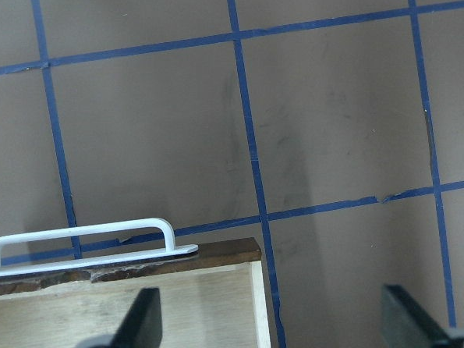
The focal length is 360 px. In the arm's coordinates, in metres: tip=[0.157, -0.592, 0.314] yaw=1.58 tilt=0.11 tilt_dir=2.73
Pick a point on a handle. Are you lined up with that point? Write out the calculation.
Handle: at (160, 223)
Where the gripper would land: (240, 208)
Offset right in the picture ≈ -0.078 m
Offset up in the picture ≈ 0.006 m (as if seen from straight overhead; perspective puts the point's pixel below the landing spot)
Picture right, in the arm's axes = (cos(yaw), sin(yaw)) = (cos(1.58), sin(1.58)) = (-0.009, 1.000)
Picture up, in the arm's axes = (-sin(yaw), cos(yaw)) = (-1.000, -0.009)
Move = offset right × picture right + offset up × picture up = -0.078 × (-0.009, 1.000) + 0.006 × (-1.000, -0.009) = (-0.005, -0.078) m
New position = tip + move = (0.157, -0.592) + (-0.005, -0.078) = (0.152, -0.670) m
Length of the move = √((-0.005)² + (-0.078)²) = 0.078 m
Lined up (within 0.02 m)? 0.078 ≥ 0.02, so no
